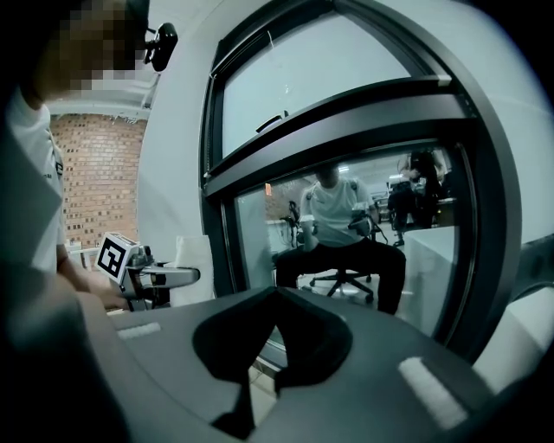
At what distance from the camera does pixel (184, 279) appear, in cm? Pixel (184, 279) lies at roughly 19.2 centimetres from the camera.
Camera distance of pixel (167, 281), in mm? The z-distance from the camera to pixel (167, 281) is 171 millimetres.
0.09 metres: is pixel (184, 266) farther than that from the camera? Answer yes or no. yes
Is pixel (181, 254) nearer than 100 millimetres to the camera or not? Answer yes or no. no
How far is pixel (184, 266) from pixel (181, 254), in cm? The straight-line distance between pixel (184, 266) and pixel (181, 254) is 2.5 centimetres.
